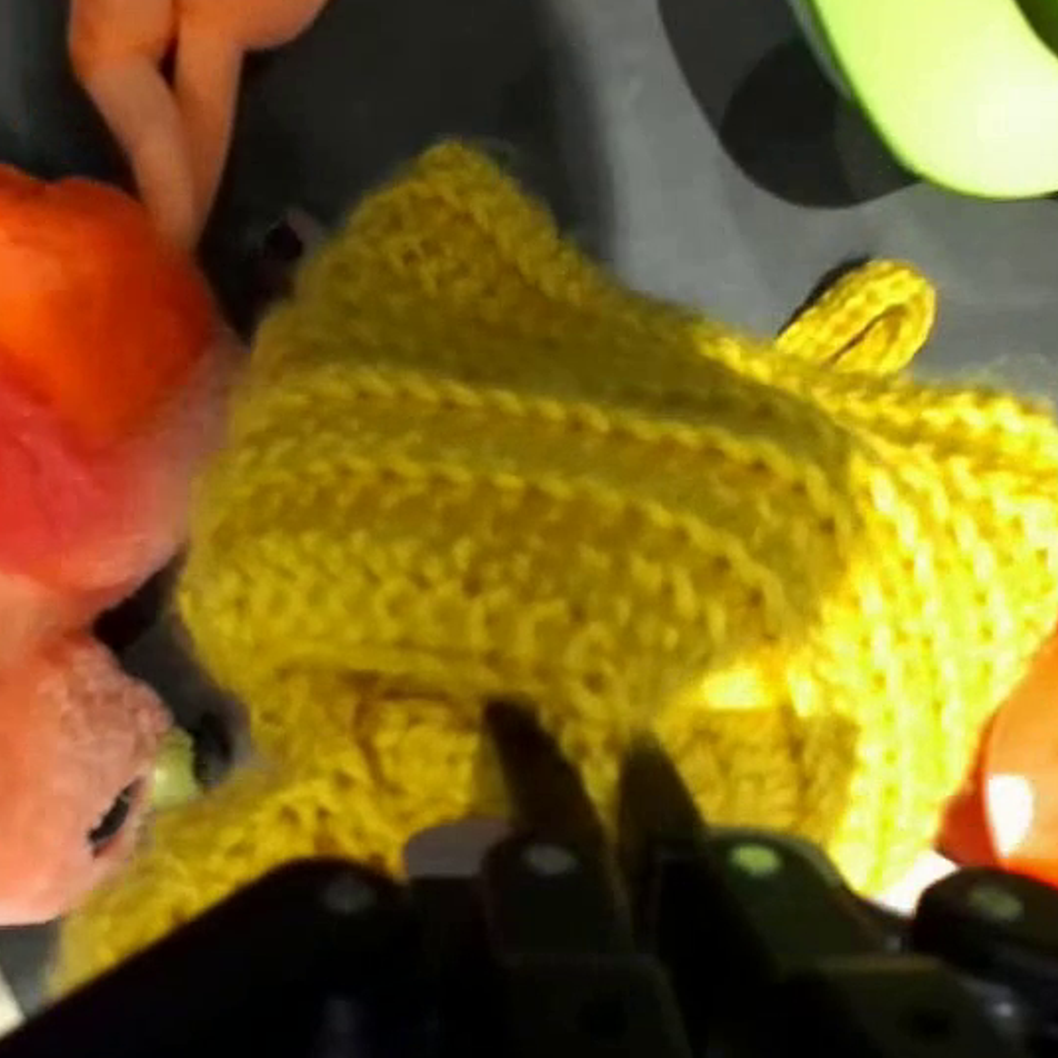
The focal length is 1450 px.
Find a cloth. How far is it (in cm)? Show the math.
Location: (624, 518)
Endpoints: (194, 534), (963, 771)
Size in pixels = √((963 - 194)² + (771 - 534)²) = 805 px
Real size ≈ 10.3 cm
Distance from the camera = focal length · real size / size in pixels = 1450 · 10.3 / 805 = 18.6 cm
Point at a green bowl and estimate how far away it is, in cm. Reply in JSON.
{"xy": [1001, 87], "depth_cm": 28.4}
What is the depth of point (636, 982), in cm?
10.2
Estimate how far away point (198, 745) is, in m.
0.367
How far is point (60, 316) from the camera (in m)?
0.309
